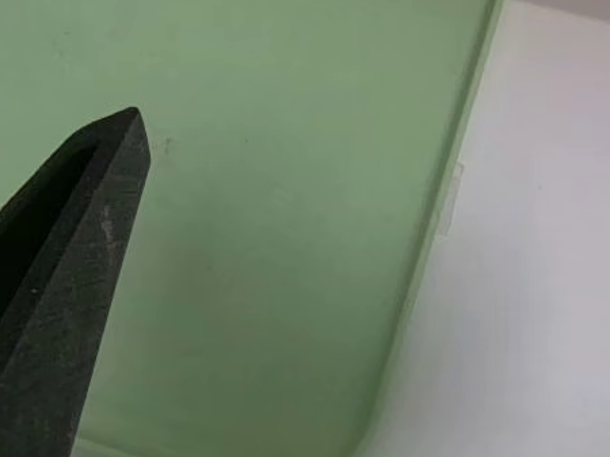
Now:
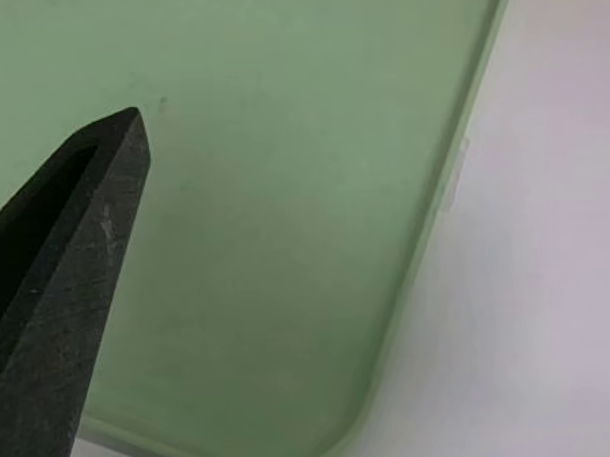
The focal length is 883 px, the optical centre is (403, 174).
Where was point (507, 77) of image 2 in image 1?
[498, 103]
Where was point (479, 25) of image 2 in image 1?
[469, 54]
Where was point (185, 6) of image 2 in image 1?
[186, 50]
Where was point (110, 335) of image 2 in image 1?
[124, 367]
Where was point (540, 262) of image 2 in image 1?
[536, 279]
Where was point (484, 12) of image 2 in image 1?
[474, 42]
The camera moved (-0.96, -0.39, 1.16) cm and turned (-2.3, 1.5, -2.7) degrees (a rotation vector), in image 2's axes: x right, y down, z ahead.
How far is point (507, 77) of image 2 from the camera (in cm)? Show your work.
Match in image 1: (498, 103)
Lens distortion: small
Without the rotation = (498, 103) rotated by (2.3, -1.5, 2.7) degrees = (479, 71)
Disparity in x = 479 - 507 = -28 px
Pixels from centre = 479 - 403 = 76 px
Depth = (focal length · move right - pixels from centre · move ahead) / disparity = (883 · (-0.96) - 76 · 1.16) / (-28) = (-847.68 - 88.16) / (-28) = -935.84 / (-28) = 33.4 cm
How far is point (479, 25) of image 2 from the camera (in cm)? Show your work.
Match in image 1: (469, 54)
Lens distortion: small
Without the rotation = (469, 54) rotated by (2.3, -1.5, 2.7) degrees = (453, 21)
Disparity in x = 453 - 479 = -26 px
Pixels from centre = 453 - 403 = 50 px
Depth = (focal length · move right - pixels from centre · move ahead) / disparity = (883 · (-0.96) - 50 · 1.16) / (-26) = (-847.68 - 58) / (-26) = -905.68 / (-26) = 34.8 cm
